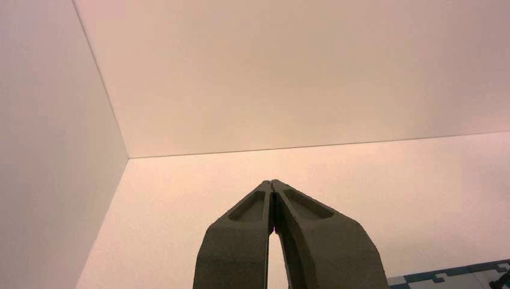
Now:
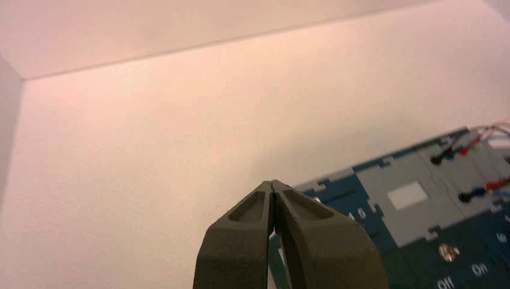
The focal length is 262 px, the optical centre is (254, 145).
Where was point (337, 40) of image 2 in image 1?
[387, 156]
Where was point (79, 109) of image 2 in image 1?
[164, 184]
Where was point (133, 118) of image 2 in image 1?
[205, 198]
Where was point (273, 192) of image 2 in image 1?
on the gripper
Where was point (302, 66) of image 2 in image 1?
[355, 175]
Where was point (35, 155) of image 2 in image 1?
[123, 215]
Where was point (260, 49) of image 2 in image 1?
[318, 156]
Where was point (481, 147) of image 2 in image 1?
out of view
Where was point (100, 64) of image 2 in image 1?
[187, 151]
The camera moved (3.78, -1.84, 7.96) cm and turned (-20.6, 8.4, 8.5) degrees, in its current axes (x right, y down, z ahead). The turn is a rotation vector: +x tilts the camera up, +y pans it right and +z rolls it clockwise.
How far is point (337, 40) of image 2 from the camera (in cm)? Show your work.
Same point in image 1: (387, 156)
Lens distortion: small
Corrected for the turn = (387, 156) rotated by (20.6, -8.4, -8.5) degrees = (341, 44)
Parallax in x = 341 - 337 = 4 px, too small to triangulate
Estimated depth ~ 60.5 cm
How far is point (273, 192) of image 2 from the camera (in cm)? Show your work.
Same point in image 1: it moves with the camera, so can't triangulate
Estimated depth ~ 12.1 cm
